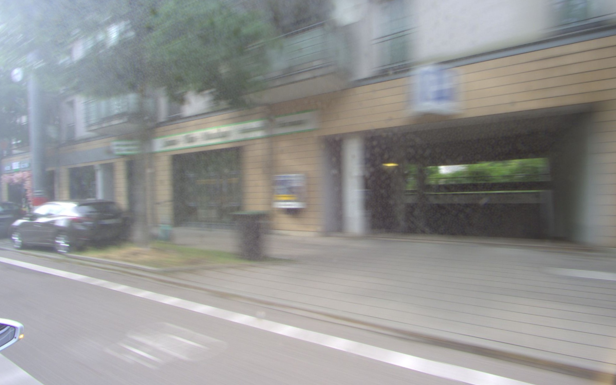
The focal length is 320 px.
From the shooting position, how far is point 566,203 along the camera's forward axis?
443 inches

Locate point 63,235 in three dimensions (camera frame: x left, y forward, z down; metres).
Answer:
(6.62, 8.68, 1.13)

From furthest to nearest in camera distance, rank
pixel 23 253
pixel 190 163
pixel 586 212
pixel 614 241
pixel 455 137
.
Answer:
pixel 190 163 → pixel 455 137 → pixel 23 253 → pixel 586 212 → pixel 614 241

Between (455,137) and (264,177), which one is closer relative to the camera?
(264,177)

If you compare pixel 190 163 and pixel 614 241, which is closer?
pixel 614 241

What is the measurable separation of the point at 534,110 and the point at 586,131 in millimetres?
2559

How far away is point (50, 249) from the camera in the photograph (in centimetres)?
943

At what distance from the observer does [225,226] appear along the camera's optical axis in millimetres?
12479

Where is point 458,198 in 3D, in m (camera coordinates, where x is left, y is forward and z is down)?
(-9.24, 19.73, 0.35)

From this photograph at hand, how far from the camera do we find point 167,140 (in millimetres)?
13662

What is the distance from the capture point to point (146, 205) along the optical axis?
7986 mm

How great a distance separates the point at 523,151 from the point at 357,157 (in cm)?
952

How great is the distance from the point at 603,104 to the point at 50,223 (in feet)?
45.2

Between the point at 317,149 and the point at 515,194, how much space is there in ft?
46.7

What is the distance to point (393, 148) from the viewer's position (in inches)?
643

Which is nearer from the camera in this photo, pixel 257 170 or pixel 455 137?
pixel 257 170

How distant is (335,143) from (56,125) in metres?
19.5

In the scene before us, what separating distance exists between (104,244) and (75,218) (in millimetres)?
1833

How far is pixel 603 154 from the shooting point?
22.5ft

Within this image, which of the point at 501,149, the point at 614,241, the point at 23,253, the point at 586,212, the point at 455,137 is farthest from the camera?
the point at 501,149

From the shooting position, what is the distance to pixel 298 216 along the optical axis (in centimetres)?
1024

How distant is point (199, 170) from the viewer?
13.4 metres

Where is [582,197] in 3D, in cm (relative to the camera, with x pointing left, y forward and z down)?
(-752, 879, 14)
